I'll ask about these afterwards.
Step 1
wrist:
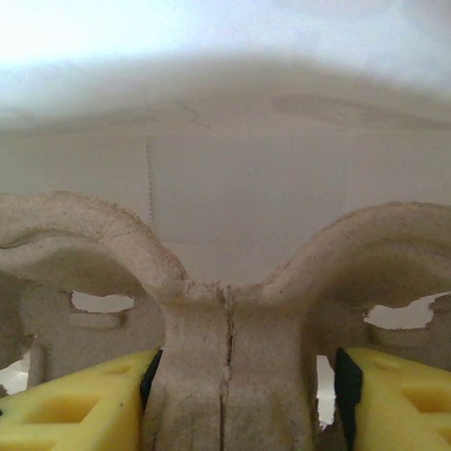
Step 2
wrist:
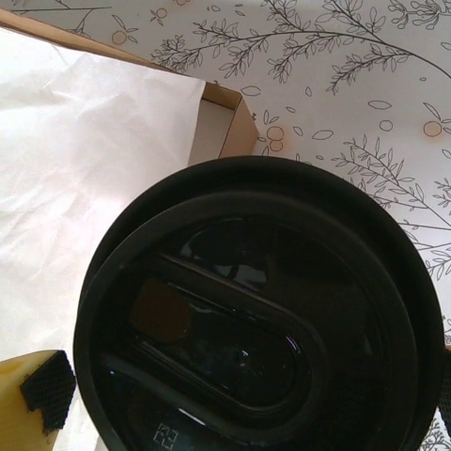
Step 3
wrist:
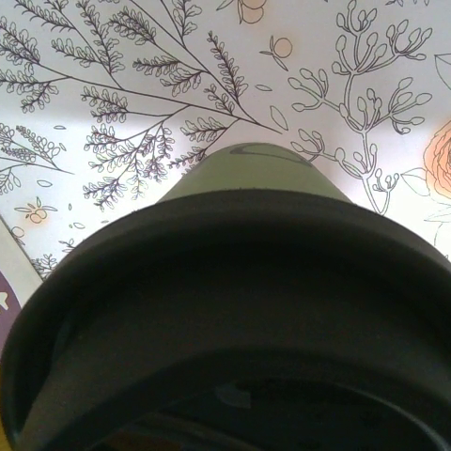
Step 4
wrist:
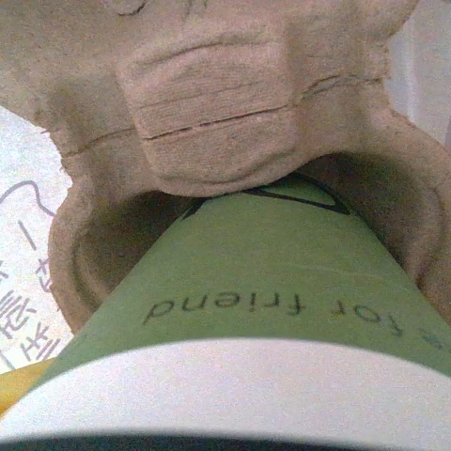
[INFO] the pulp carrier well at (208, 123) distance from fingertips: 6.0 centimeters
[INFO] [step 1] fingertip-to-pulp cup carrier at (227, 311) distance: 2.6 centimeters
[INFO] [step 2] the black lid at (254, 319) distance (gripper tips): 2.4 centimeters
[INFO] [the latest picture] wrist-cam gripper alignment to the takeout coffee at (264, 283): 0.1 centimeters right, 3.7 centimeters up
